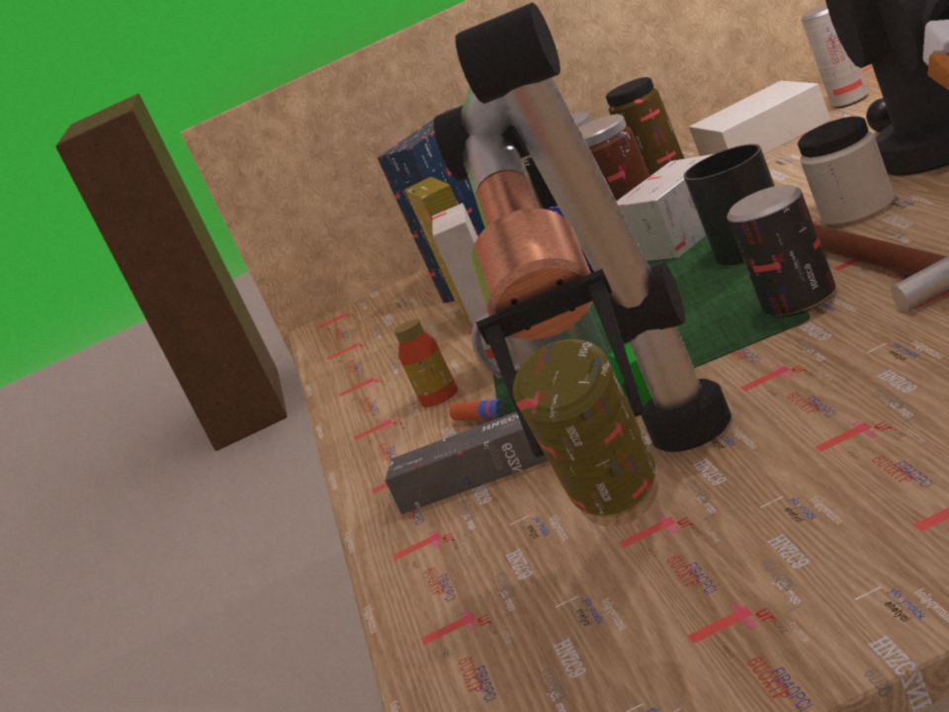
The camera's distance to the can near [833, 60] comes out to 2.0 m.
Taking its longest dimension, the jar near [845, 171] measures about 0.1 m.
